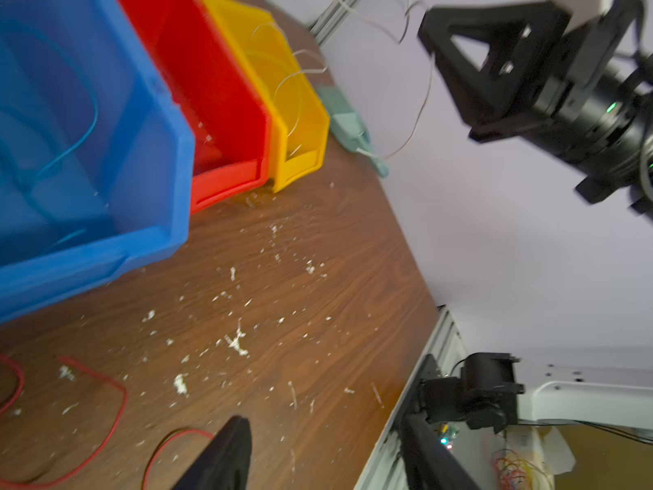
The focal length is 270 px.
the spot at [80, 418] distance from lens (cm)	16
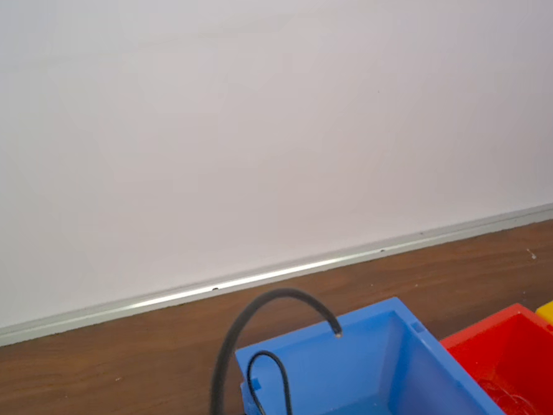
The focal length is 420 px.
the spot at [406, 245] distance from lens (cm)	65
